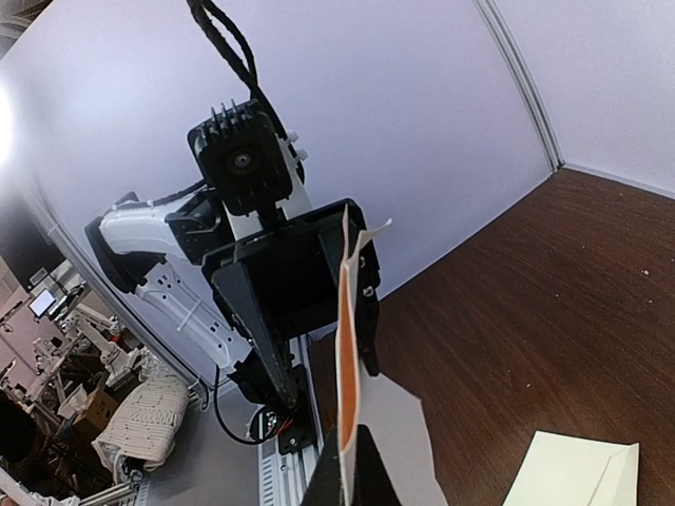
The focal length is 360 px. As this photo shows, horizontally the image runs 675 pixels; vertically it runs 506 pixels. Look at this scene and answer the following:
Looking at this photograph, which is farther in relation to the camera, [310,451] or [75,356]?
[75,356]

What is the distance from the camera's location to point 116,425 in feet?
2.242

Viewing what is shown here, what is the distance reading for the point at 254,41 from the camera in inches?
22.16

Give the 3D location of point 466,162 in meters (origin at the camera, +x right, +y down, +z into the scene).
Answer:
(0.266, -0.188, 0.720)

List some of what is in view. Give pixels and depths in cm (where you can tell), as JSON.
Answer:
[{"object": "envelope", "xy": [582, 471], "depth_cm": 25.4}, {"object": "letter", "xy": [345, 348]}]

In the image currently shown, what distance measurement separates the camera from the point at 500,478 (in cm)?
30.6

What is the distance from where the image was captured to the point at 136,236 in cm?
37.6

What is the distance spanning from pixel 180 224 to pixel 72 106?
0.511 meters

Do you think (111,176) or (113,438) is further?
(113,438)

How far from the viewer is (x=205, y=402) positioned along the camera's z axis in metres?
0.751

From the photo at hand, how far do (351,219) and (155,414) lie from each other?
0.743m

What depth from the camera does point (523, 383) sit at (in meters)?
0.386

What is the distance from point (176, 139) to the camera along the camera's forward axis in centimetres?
59.8

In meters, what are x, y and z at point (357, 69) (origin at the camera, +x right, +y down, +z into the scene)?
(0.027, -0.342, 0.616)

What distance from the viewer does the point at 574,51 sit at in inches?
19.24

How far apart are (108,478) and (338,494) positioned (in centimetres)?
337.2

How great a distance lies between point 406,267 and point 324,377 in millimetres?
301

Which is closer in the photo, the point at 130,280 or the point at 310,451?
the point at 130,280
